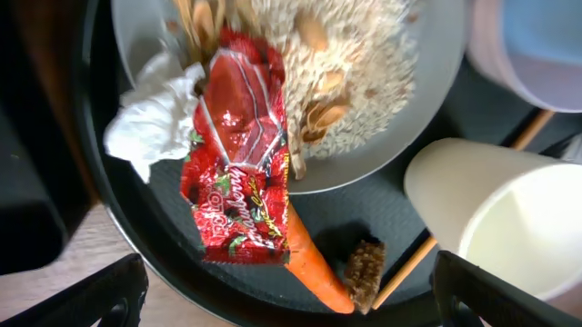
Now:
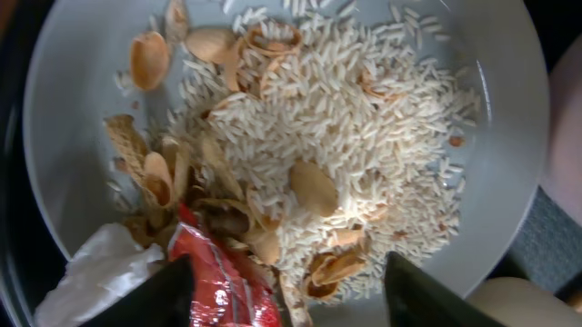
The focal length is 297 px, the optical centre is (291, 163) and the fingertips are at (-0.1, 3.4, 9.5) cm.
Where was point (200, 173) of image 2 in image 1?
[230, 24]
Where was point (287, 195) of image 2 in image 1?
[293, 33]
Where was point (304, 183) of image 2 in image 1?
[305, 24]
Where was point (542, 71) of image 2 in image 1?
out of view
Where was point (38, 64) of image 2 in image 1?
out of view
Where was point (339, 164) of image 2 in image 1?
[328, 17]
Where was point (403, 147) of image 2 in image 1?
[374, 14]
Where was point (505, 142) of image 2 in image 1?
[445, 14]
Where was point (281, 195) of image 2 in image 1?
[289, 34]
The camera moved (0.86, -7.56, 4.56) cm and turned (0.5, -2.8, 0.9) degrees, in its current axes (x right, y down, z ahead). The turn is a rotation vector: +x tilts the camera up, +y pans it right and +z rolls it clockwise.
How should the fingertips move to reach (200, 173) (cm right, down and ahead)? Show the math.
Same point in image 1: (230, 24)
Lens distortion: small
Corrected for the turn = (230, 24) rotated by (-0.5, 2.8, -0.9) degrees = (243, 29)
Disparity in y = 29 − 173 = -144 px
Pixels from centre = 29 − 163 = -134 px
Depth = (focal length × move down − pixels from centre × move ahead) / disparity = (297 × (-7.56) − (-134) × 4.56) / (-144) = (-2245.32 − (-611.04)) / (-144) = -1634.28 / (-144) = 11.3 cm
Right of the camera = (x − centre x) × depth / focal length = (200 − 291) × 11.3 / 297 = -3.5 cm
Down from the camera = (y − centre y) × depth / focal length = (173 − 163) × 11.3 / 297 = 0.4 cm
From the fingertips = (right, down, depth) − fingertips = (-3.5, 0.4, 11.3) − (-0.1, 3.4, 9.5) = (-3.4, -3.0, 1.8) cm
Between the fingers? no
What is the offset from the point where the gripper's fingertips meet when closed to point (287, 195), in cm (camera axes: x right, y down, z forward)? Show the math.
Same point in image 1: (293, 33)
Lens distortion: small
Corrected for the turn = (293, 33) rotated by (-0.5, 2.8, -0.9) degrees = (305, 36)
Disparity in y = 36 − 195 = -159 px
Pixels from centre = 36 − 163 = -127 px
Depth = (focal length × move down − pixels from centre × move ahead) / disparity = (297 × (-7.56) − (-127) × 4.56) / (-159) = (-2245.32 − (-579.12)) / (-159) = -1666.2 / (-159) = 10.5 cm
Right of the camera = (x − centre x) × depth / focal length = (287 − 291) × 10.5 / 297 = -0.1 cm
Down from the camera = (y − centre y) × depth / focal length = (195 − 163) × 10.5 / 297 = 1.1 cm
From the fingertips = (right, down, depth) − fingertips = (-0.1, 1.1, 10.5) − (-0.1, 3.4, 9.5) = (0.0, -2.3, 1.0) cm
Between the fingers? no
